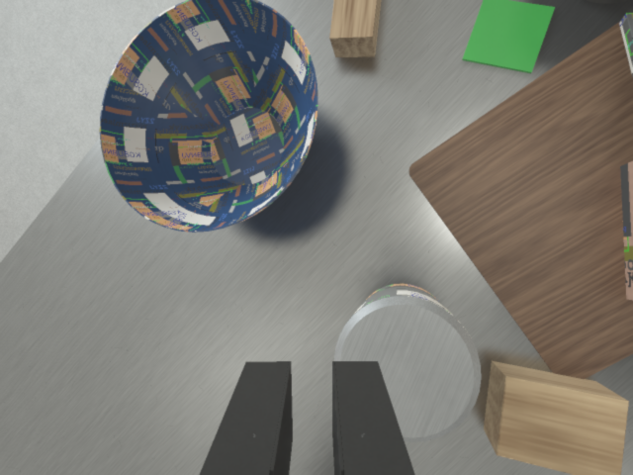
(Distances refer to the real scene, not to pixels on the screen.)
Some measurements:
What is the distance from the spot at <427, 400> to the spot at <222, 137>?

about 0.27 metres

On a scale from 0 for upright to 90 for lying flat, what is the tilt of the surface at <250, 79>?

about 39°

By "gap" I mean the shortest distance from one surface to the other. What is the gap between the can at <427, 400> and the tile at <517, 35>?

about 0.19 metres

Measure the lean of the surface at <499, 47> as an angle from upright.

about 90°

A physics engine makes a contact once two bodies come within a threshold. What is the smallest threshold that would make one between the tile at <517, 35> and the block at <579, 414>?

about 0.23 metres

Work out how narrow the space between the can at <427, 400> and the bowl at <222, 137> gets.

about 0.09 metres

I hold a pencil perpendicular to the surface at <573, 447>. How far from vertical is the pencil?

about 0°

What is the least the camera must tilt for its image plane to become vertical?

about 76°

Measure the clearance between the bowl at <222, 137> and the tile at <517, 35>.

about 0.13 metres

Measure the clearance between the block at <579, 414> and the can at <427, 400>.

about 0.03 metres

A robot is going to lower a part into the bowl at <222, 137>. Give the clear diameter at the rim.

about 0.17 metres

